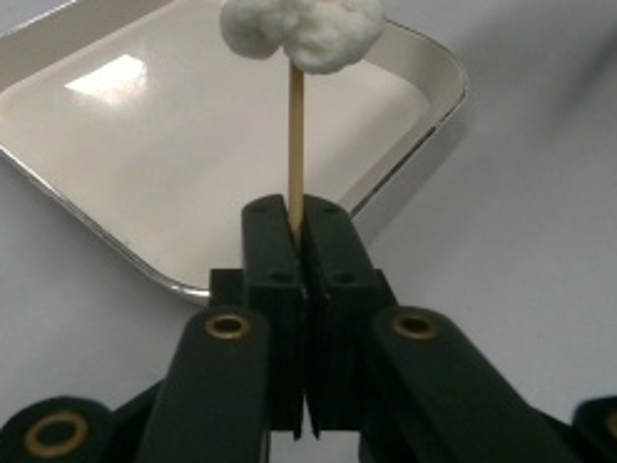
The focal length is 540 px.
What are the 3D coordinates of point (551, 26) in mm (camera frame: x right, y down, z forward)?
(117, -100, 276)

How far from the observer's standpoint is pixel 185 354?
0.214 ft

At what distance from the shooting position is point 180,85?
21.1 centimetres

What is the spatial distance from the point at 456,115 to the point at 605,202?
0.06 meters

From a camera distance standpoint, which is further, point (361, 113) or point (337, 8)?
point (361, 113)

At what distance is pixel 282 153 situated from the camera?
7.64 inches

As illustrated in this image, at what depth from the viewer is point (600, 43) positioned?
270 mm

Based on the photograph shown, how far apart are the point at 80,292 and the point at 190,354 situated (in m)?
0.10

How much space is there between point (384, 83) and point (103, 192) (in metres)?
0.12

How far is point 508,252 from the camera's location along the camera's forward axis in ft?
0.60

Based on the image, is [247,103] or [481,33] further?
[481,33]

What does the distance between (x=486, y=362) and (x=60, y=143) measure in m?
0.17

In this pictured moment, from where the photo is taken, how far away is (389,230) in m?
0.18

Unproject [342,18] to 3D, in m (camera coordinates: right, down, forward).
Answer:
(0.006, -0.038, 0.097)

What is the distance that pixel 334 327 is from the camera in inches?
3.11

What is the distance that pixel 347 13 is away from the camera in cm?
9.8

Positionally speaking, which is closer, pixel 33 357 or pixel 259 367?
pixel 259 367

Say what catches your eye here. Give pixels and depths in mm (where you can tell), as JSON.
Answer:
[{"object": "thin wooden skewer", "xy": [297, 123]}, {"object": "tray", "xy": [16, 48], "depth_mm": 194}]
